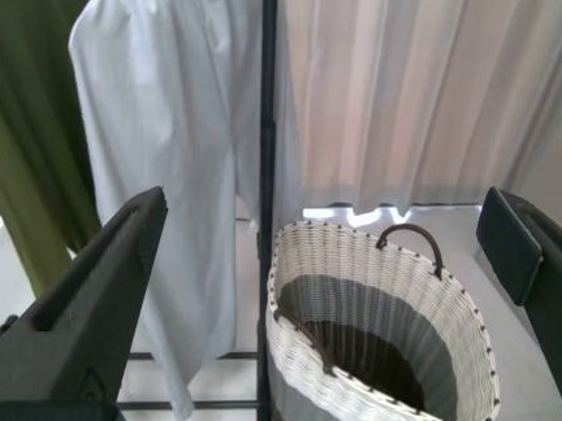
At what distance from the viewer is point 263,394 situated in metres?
0.995

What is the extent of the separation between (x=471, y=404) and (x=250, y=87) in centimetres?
63.0

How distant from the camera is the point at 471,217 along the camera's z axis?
1.752 m

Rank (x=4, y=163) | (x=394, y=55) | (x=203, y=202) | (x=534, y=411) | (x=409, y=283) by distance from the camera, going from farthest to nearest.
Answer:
(x=394, y=55) > (x=534, y=411) > (x=409, y=283) > (x=203, y=202) > (x=4, y=163)

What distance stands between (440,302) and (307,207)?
0.912m

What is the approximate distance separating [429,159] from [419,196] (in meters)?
0.188

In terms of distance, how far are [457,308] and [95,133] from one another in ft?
2.347

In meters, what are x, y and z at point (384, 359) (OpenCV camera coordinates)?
(0.258, 0.371, 1.049)

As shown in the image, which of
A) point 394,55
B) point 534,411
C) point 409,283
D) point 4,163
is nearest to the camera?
point 4,163

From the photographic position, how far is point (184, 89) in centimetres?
55.1

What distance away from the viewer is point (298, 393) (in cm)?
75.0

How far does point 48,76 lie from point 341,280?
719 millimetres

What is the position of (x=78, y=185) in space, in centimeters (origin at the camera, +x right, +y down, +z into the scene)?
(-31.1, -3.9, 66.1)

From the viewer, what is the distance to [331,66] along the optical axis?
1.364 m

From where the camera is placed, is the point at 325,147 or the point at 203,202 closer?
the point at 203,202

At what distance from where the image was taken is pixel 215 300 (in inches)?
30.88

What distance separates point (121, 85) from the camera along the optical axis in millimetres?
509

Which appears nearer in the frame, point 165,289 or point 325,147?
point 165,289

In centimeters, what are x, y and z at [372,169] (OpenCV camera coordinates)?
(35.1, -15.7, 162.4)

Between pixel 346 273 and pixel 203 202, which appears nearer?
pixel 203 202

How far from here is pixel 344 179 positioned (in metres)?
1.681

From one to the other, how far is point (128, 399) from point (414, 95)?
127.4 centimetres

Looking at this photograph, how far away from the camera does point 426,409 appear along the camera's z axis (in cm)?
87.9
